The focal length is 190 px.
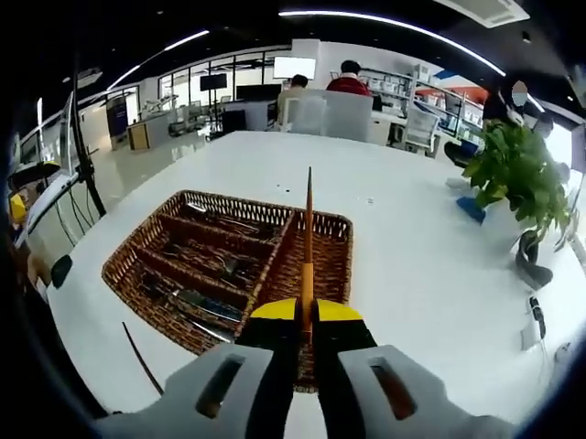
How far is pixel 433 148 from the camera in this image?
218.7 centimetres

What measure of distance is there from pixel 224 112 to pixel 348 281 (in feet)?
15.156

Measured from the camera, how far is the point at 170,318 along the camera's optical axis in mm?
181

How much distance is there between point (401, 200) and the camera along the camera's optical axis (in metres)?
0.453

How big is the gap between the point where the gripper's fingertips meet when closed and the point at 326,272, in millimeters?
146

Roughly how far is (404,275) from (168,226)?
42.0cm

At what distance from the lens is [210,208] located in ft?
1.176

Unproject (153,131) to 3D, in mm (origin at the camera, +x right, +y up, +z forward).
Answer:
(-3565, 1953, 3267)

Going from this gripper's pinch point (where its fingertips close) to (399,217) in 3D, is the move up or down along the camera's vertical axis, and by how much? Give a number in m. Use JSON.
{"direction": "up", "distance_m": 0.046}

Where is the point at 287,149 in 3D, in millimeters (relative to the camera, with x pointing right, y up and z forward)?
(-60, 244, 711)

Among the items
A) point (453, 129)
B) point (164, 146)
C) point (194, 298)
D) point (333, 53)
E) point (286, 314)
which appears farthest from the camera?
point (164, 146)

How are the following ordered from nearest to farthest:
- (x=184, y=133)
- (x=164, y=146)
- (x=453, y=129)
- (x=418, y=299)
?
(x=418, y=299) < (x=453, y=129) < (x=164, y=146) < (x=184, y=133)

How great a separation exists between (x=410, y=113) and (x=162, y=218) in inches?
114.39

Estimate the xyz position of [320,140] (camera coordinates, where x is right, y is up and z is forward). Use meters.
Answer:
(0.080, 0.337, 0.851)

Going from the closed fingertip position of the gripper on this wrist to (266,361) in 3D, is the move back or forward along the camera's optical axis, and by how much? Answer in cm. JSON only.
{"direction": "back", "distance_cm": 7.6}

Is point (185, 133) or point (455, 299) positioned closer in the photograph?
point (455, 299)

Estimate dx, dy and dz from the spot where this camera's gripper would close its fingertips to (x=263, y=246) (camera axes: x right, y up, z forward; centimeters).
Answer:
(-6.6, 0.9, 13.2)

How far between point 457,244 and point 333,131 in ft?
3.046

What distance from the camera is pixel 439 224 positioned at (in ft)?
1.244

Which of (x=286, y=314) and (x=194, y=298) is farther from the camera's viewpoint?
(x=194, y=298)

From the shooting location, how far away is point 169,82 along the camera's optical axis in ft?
12.523

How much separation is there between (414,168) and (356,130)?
1.618 ft

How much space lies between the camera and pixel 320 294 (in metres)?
0.240

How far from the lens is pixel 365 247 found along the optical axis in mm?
319

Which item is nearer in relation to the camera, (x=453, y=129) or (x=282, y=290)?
(x=282, y=290)

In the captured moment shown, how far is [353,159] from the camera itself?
0.663 metres

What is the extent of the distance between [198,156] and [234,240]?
0.548 meters
